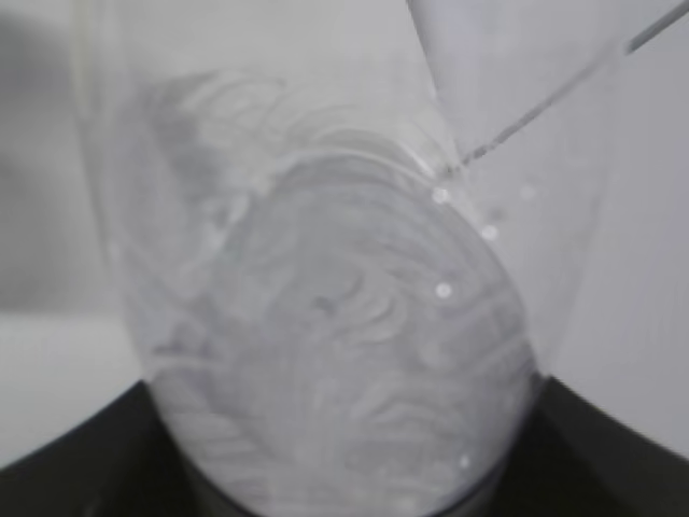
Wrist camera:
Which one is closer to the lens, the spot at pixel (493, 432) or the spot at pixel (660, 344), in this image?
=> The spot at pixel (493, 432)
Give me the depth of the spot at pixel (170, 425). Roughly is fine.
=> 8 cm
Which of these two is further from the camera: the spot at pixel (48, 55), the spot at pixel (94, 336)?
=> The spot at pixel (48, 55)
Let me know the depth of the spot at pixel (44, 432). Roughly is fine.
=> 19 cm
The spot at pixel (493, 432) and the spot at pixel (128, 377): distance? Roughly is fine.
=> 17 cm
